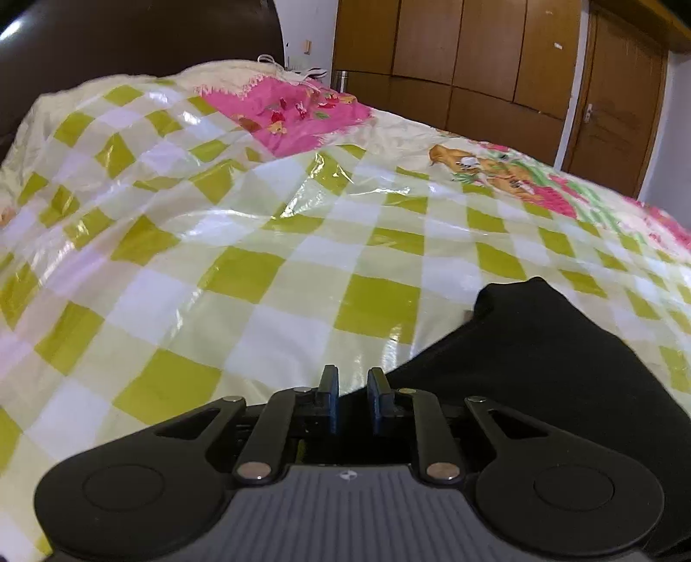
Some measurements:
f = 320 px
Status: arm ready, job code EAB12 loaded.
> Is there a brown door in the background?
Yes, there is a brown door at the back right.
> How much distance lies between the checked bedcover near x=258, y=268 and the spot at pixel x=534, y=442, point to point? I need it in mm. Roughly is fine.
228
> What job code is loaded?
The loaded job code is EAB12.
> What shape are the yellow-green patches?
Roughly square
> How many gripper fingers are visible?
Two fingers
